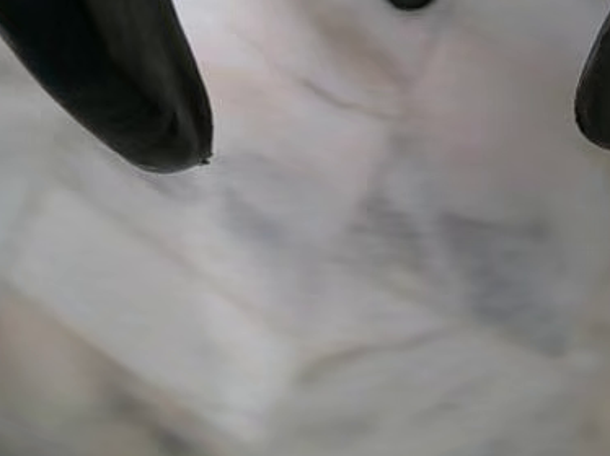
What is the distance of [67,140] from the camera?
0.643 meters

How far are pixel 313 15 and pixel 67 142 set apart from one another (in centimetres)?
26.8

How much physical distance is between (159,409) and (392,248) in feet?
0.999

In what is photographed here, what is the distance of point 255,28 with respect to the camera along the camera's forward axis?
61.1 cm

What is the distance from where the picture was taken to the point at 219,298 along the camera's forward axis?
0.666 metres

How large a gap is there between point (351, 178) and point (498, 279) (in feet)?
0.616

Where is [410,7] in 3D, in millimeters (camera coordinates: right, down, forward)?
(100, -211, 595)

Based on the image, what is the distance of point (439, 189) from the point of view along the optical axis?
635mm

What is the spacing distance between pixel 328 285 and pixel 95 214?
9.45 inches

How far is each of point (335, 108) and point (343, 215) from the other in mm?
107

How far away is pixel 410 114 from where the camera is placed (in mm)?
621

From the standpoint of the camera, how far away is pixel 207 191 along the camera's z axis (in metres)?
0.646

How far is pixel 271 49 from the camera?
61.5 cm

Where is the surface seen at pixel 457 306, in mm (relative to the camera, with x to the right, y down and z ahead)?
(159, 81, 666)

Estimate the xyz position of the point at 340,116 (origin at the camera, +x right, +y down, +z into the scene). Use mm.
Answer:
(35, -110, 625)

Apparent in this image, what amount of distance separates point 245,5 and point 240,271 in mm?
259

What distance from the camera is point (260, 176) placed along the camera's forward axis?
0.640m

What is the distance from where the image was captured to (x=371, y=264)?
652 millimetres
